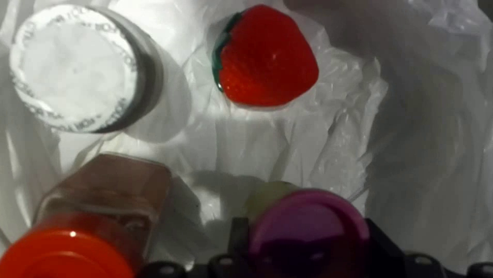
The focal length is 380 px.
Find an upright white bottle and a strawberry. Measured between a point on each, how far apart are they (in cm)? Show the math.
Upright white bottle: pixel (77, 72), depth: about 11.7 cm
Strawberry: pixel (264, 57), depth: about 16.4 cm
Difference across the image: about 6.5 cm
Depth difference = 16.4 - 11.7 = 4.7 cm
Distance = sqrt(difference across the image^2 + depth difference^2) = sqrt(6.5^2 + 4.7^2) = 8.0 cm
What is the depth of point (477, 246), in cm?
18.5
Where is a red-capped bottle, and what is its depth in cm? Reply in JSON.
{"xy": [74, 261], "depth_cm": 11.0}
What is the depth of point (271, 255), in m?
0.153
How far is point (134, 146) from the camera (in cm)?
20.9
